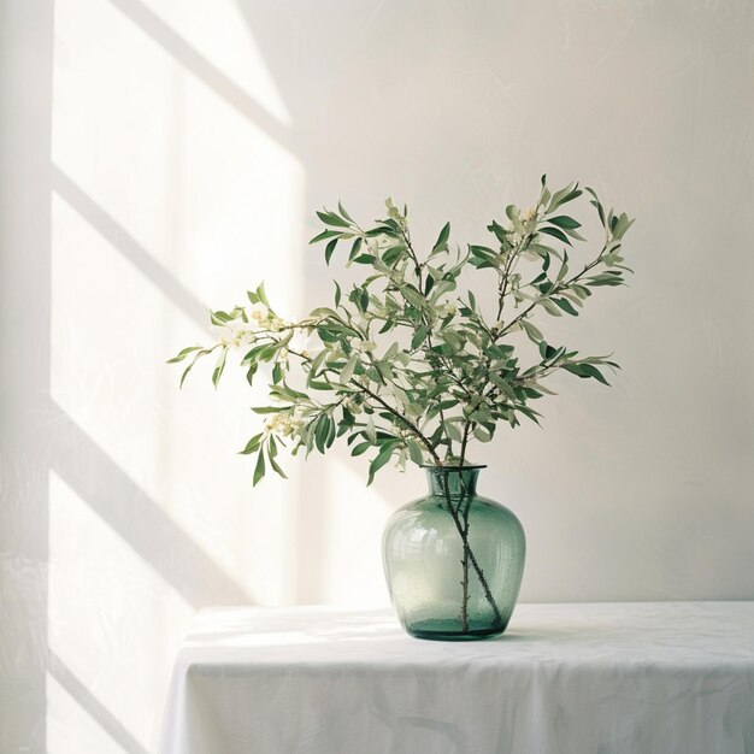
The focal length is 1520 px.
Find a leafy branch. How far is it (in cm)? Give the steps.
Location: (420, 335)
Opposite edges: (182, 382), (623, 259)
Apparent span = sqrt((623 - 182)^2 + (382 - 259)^2) = 458 px
Physical span: about 66.8 cm
Depth = focal length * physical span / apparent span = 1520 * 66.8 / 458 = 221.7 cm
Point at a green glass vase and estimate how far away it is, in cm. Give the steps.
Location: (453, 559)
Opposite edges: (452, 467), (455, 640)
Apparent span = sqrt((455 - 452)^2 + (640 - 467)^2) = 173 px
Physical span: about 24.7 cm
Depth = focal length * physical span / apparent span = 1520 * 24.7 / 173 = 217.0 cm
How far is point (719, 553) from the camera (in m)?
2.593
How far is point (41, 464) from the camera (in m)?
2.510
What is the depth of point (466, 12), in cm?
261.3
